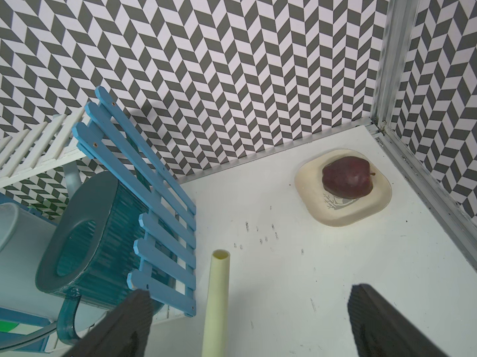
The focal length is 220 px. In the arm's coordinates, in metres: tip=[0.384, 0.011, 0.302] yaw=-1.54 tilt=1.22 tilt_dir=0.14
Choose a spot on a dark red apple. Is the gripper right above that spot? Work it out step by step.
Dark red apple: pixel (347, 177)
Going straight down, the gripper lands at: (288, 354)
Gap right in the picture ≈ 0.139 m
Gap up in the picture ≈ 0.214 m
Picture right, in the arm's axes = (cos(yaw), sin(yaw)) = (cos(-1.54), sin(-1.54)) = (0.031, -1.000)
Picture up, in the arm's axes = (-sin(yaw), cos(yaw)) = (1.000, 0.031)
Move = gap right * picture right + gap up * picture up = 0.139 * (0.031, -1.000) + 0.214 * (1.000, 0.031) = (0.218, -0.132) m
New position = tip + move = (0.384, 0.011) + (0.218, -0.132) = (0.602, -0.121) m
Distance to move = sqrt(0.218^2 + (-0.132)^2) = 0.255 m
Lined up (within 0.02 m)? 0.255 >= 0.02, so no
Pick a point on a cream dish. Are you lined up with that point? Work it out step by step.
Cream dish: pixel (309, 173)
Going straight down, the gripper lands at: (288, 354)
Gap right in the picture ≈ 0.091 m
Gap up in the picture ≈ 0.275 m
Picture right, in the arm's axes = (cos(yaw), sin(yaw)) = (cos(-1.54), sin(-1.54)) = (0.031, -1.000)
Picture up, in the arm's axes = (-sin(yaw), cos(yaw)) = (1.000, 0.031)
Move = gap right * picture right + gap up * picture up = 0.091 * (0.031, -1.000) + 0.275 * (1.000, 0.031) = (0.278, -0.082) m
New position = tip + move = (0.384, 0.011) + (0.278, -0.082) = (0.662, -0.071) m
Distance to move = sqrt(0.278^2 + (-0.082)^2) = 0.290 m
Lined up (within 0.02 m)? 0.290 >= 0.02, so no
